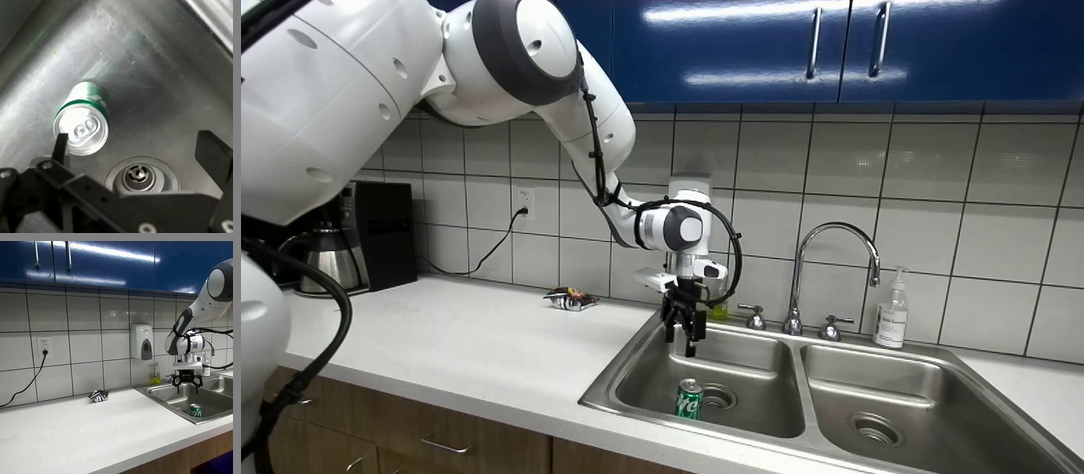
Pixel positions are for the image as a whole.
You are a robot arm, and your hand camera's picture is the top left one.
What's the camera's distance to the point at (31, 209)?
11.3 cm
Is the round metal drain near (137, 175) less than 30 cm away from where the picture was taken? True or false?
false
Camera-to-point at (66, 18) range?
29.7 cm
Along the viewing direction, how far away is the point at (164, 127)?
34.9 cm
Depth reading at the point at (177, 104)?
33.8 cm
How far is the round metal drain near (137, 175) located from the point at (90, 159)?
8.7 cm
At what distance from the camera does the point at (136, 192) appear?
40.8 cm
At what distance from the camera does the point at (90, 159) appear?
35.8 cm
